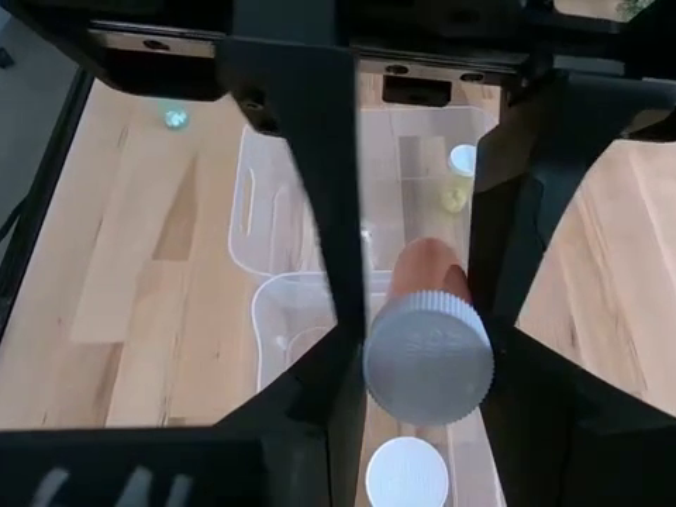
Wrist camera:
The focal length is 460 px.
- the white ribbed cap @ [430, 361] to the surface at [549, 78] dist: 2.6 in
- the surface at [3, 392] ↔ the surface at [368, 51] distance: 14.9 in
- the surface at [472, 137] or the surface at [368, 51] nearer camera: the surface at [368, 51]
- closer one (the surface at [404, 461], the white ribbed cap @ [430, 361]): the white ribbed cap @ [430, 361]
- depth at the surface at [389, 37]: 4.1 in
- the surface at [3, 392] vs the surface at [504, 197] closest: the surface at [504, 197]
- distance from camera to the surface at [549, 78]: 3.8 in
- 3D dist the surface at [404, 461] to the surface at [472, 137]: 11.6 in
